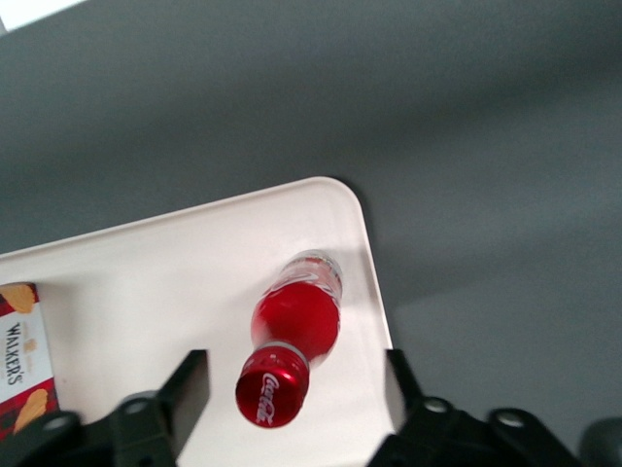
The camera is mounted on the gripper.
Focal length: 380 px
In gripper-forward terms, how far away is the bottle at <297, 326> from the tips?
34 mm
